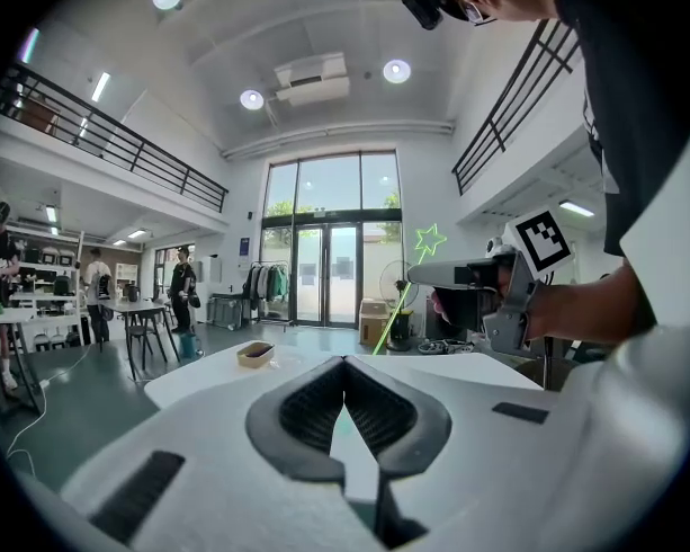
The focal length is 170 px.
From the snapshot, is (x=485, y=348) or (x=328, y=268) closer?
(x=485, y=348)

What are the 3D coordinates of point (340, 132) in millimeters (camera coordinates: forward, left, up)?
(3607, 101, 3716)

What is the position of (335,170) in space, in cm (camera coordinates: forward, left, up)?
(417.4, 23.6, 286.8)

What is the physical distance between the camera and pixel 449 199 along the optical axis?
11.255 ft

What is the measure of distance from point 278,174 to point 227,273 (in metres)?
3.237

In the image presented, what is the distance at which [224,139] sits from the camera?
11.749 ft

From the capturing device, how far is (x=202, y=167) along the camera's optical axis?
3240mm

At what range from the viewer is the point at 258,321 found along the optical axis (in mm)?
4112

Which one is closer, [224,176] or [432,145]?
[432,145]

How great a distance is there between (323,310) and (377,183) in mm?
3483

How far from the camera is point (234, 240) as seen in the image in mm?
4078

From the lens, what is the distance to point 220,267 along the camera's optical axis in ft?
13.342

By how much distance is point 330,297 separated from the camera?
4.038 meters

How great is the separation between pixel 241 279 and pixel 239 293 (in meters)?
0.356

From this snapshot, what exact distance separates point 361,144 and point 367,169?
2.285ft

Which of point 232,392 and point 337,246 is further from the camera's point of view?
point 337,246

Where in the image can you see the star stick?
(428,241)

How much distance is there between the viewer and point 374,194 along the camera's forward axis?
3.983 meters
